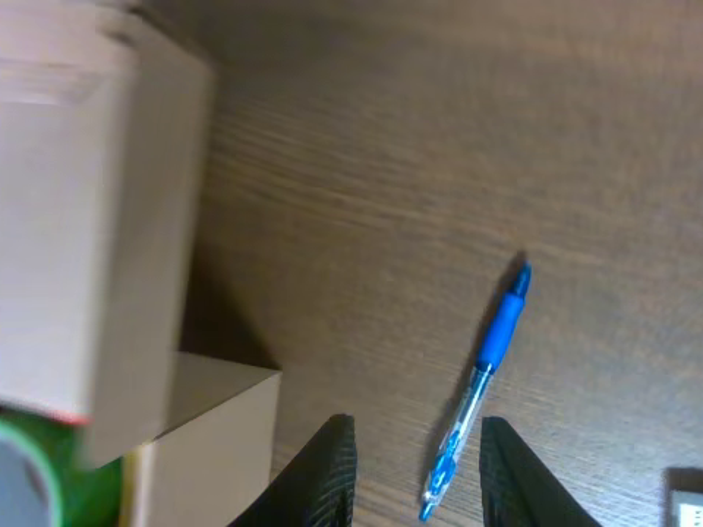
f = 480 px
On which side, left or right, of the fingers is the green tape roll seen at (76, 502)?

left

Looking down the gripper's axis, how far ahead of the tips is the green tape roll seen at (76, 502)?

9.7 centimeters

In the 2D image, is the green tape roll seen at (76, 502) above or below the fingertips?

below

